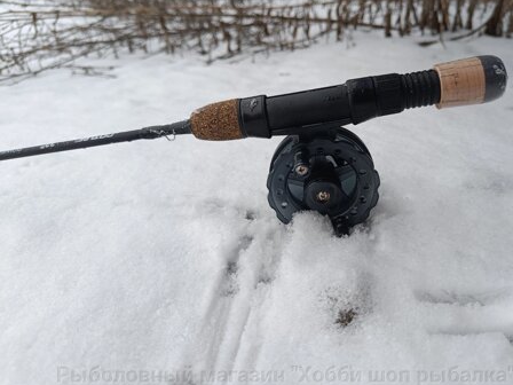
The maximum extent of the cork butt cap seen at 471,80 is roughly 3.7 cm.
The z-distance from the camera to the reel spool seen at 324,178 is 34.1 cm.
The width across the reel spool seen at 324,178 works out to 6.7 cm.
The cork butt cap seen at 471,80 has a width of 2.5 cm.
